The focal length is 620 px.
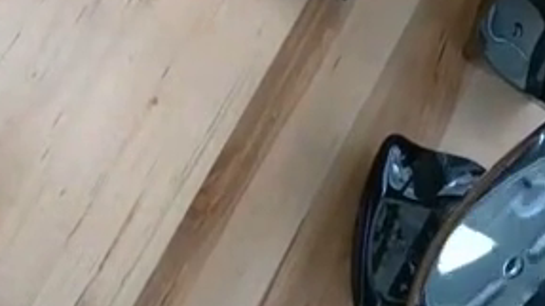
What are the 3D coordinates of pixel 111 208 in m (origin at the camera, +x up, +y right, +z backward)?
(-0.020, -0.057, -0.229)

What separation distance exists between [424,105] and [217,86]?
0.320 ft

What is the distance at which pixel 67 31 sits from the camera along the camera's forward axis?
22.6 cm

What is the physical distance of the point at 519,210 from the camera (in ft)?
0.335

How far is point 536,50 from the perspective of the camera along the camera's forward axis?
29.6 centimetres

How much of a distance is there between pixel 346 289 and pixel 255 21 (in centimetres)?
11.7

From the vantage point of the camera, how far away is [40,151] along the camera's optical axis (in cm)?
22.1

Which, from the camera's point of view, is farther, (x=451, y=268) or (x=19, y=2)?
(x=19, y=2)

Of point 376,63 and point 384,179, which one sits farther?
point 376,63

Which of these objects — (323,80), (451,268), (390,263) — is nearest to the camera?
(451,268)

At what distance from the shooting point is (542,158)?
100 mm

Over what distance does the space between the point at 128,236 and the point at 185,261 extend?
0.023m

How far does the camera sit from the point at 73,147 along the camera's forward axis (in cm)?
22.5

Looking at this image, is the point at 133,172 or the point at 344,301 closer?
the point at 133,172

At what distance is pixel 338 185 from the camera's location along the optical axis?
265 millimetres

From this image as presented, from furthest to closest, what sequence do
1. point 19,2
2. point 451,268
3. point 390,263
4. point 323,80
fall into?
point 323,80
point 390,263
point 19,2
point 451,268

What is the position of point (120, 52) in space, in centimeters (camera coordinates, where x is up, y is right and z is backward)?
(3.5, -5.2, -23.3)

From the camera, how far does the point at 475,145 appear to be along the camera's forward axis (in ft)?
0.966

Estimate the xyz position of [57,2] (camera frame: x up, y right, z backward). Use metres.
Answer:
(0.049, -0.071, -0.226)

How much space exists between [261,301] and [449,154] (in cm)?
10.0

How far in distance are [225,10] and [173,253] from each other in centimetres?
9.5

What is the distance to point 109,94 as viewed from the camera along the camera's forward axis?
0.231m

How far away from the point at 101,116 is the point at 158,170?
2.7cm
